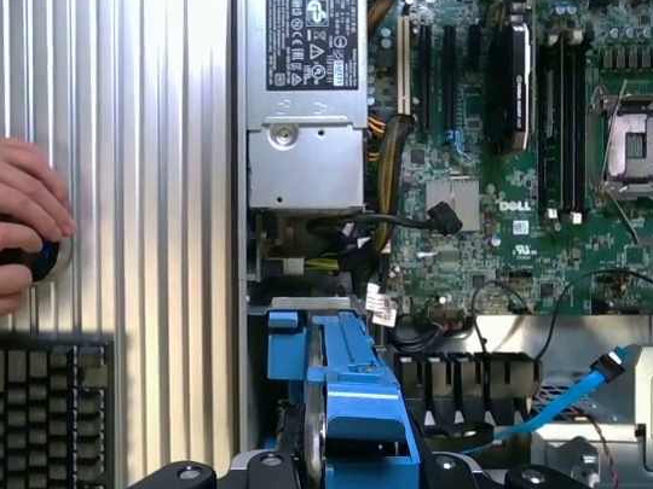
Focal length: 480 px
In camera coordinates, the keyboard at pixel [35, 426] has a depth of 396 mm.
Looking at the point at [198, 19] and the disk at pixel [356, 414], the one further back is the point at [198, 19].
In camera coordinates, the point at [426, 102] has a depth of 405 mm.
